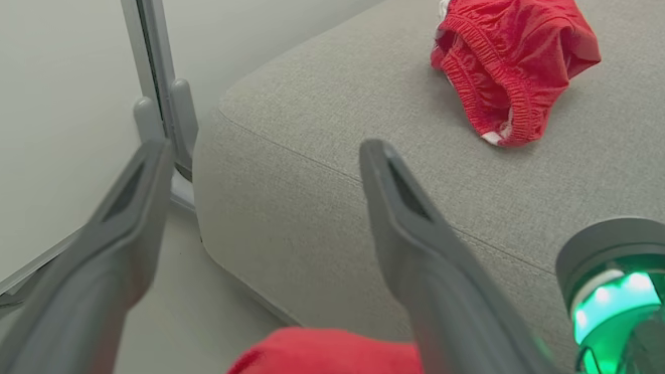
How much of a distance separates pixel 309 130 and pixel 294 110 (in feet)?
0.13

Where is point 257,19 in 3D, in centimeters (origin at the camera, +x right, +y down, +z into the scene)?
(-14.9, -33.6, 94.4)

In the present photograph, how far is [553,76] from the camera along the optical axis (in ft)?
1.37

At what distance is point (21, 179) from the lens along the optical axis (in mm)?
662

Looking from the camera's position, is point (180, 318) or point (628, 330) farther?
point (180, 318)

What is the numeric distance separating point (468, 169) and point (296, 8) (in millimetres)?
725

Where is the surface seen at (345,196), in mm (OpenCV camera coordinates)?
(12, 8, 470)

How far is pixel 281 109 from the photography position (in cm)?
54.2

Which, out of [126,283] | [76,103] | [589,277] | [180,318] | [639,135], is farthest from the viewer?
[180,318]

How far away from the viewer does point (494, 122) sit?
1.537ft

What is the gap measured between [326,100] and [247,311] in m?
0.38

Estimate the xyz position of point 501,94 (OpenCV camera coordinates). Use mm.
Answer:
(155, -86, 458)

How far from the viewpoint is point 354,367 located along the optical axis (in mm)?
120

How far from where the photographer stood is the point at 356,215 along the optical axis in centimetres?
46.4

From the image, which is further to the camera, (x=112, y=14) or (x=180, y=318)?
(x=180, y=318)

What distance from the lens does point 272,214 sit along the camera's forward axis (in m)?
0.53

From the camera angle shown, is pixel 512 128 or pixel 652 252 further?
pixel 512 128

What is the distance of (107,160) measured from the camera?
77.4cm

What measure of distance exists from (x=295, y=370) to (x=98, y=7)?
2.274 feet

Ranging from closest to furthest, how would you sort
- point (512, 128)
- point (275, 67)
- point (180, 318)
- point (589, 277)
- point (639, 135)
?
1. point (589, 277)
2. point (512, 128)
3. point (639, 135)
4. point (275, 67)
5. point (180, 318)

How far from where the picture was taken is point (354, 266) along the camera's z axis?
1.581ft

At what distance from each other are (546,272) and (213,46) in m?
0.70

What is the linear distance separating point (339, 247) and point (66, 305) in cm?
42.2
